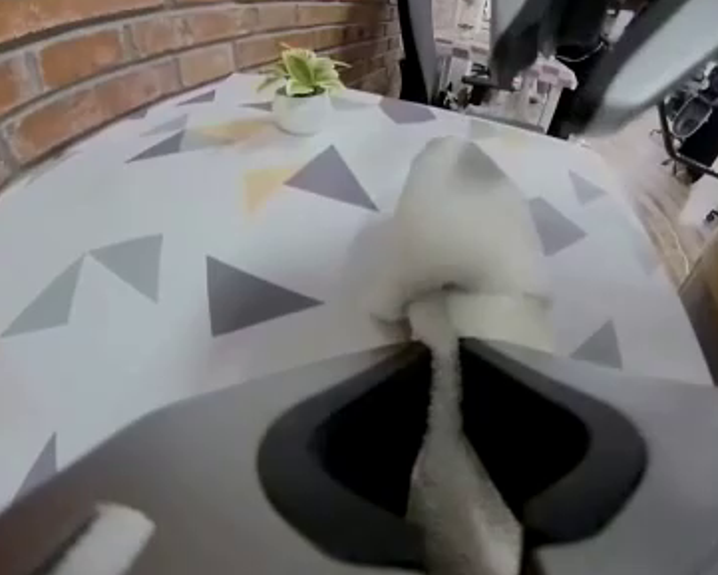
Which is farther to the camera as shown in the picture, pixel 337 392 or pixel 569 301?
pixel 569 301

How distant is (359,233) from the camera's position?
0.201 metres

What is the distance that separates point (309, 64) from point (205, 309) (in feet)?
0.753

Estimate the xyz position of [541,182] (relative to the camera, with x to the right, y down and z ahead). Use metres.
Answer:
(0.180, -0.097, 0.244)

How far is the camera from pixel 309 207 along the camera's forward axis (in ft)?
0.707

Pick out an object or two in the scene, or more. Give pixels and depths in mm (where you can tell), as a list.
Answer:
- towel (456, 229)
- small plant (305, 80): 243 mm
- table (88, 287)

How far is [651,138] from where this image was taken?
7.500 feet

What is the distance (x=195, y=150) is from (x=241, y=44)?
0.964 ft

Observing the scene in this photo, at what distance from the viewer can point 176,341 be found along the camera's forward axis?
0.151 meters

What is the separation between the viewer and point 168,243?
0.190 metres

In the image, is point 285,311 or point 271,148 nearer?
point 285,311

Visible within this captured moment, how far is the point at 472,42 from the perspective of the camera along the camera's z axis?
3.211ft

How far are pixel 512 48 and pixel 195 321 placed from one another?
183mm

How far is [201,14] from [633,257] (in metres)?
0.596

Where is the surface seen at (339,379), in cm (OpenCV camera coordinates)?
(-0.6, 2.7, 9.3)

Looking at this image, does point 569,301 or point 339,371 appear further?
point 569,301

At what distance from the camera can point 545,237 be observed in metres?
0.197

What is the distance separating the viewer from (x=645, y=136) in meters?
2.312
